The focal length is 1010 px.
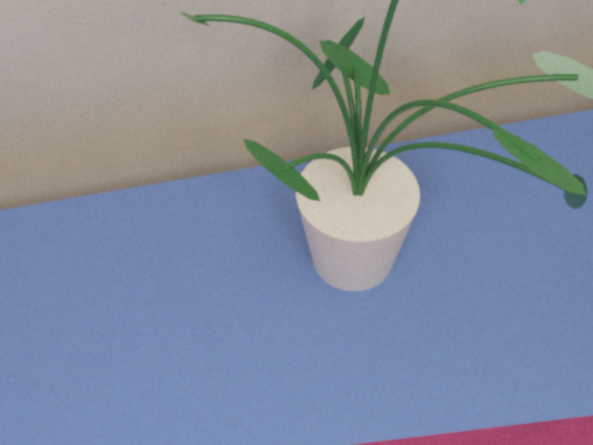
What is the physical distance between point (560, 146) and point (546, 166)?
1.116ft

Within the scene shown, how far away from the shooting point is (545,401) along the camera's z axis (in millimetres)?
684

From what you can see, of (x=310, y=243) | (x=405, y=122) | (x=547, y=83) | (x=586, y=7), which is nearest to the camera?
(x=405, y=122)

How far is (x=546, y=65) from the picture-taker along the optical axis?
611 mm

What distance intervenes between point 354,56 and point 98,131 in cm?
26.1

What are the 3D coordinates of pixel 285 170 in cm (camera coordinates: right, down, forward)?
(-0.7, -3.2, 61.9)

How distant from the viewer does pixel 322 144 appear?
909 mm

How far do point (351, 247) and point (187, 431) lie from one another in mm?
164

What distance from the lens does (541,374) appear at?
27.44 inches

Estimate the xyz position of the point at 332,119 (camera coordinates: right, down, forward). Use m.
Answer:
(0.031, -0.091, 0.886)

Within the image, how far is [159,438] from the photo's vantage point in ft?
2.19

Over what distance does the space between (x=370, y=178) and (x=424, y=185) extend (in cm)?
13.6

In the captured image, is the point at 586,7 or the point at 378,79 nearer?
the point at 378,79

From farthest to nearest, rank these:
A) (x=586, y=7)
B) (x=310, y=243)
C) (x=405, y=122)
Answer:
1. (x=586, y=7)
2. (x=310, y=243)
3. (x=405, y=122)

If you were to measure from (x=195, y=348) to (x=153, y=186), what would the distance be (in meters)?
0.15

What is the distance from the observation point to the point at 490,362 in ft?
2.31

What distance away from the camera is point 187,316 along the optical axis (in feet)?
2.38

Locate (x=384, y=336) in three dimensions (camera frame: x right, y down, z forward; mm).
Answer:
(62, 81, 715)

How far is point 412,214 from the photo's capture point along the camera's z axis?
0.69 metres

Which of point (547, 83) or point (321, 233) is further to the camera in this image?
point (547, 83)

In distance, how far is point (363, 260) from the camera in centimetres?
69.7

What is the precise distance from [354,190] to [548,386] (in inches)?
7.41

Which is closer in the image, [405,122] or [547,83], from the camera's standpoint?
[405,122]
